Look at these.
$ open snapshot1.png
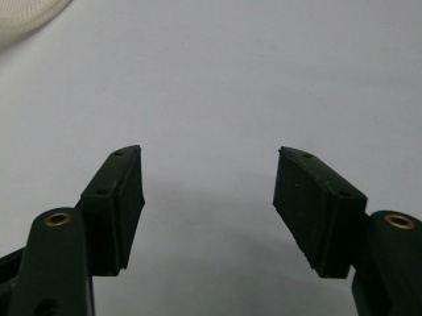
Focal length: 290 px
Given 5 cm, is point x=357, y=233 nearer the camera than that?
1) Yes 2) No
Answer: 2)
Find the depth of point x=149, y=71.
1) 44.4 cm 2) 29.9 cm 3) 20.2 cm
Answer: 3)
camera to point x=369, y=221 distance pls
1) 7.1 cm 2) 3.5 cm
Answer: 1)
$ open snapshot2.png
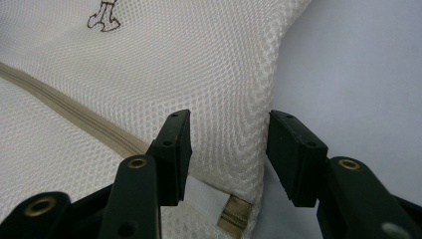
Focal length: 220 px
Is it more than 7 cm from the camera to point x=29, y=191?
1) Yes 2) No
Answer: 1)
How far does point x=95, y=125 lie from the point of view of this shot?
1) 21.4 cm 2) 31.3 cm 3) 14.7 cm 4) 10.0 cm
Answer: 3)
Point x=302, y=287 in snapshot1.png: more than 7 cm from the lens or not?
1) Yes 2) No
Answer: 1)
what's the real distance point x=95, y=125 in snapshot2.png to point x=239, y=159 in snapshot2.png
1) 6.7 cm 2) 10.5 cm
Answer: 2)
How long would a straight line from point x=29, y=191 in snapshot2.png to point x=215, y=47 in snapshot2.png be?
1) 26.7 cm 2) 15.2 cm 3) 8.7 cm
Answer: 2)
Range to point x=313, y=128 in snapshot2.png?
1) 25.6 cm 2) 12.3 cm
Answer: 2)
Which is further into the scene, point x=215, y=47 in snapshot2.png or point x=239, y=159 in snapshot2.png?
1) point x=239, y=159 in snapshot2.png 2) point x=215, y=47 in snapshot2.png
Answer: 2)
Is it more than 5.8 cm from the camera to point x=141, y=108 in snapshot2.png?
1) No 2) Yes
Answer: 2)
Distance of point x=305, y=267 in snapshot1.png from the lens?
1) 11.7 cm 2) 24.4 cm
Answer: 1)
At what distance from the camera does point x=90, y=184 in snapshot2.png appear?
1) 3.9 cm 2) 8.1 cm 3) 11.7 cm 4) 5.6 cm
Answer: 3)
